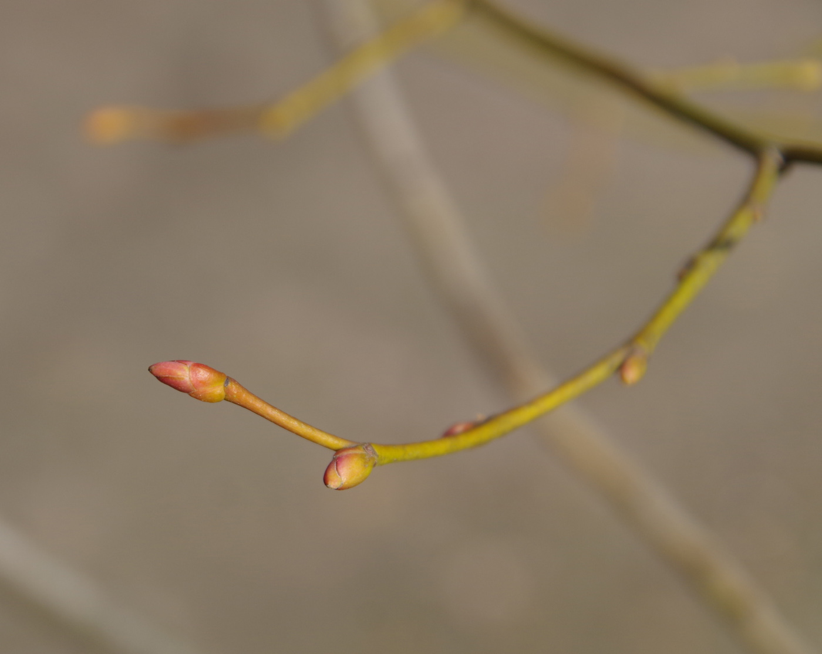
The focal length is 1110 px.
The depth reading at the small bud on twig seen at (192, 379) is 11 cm.
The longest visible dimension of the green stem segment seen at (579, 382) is 6 cm.
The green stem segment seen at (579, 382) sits 11 cm from the camera.
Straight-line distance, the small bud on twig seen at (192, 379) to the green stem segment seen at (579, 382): 4 cm.
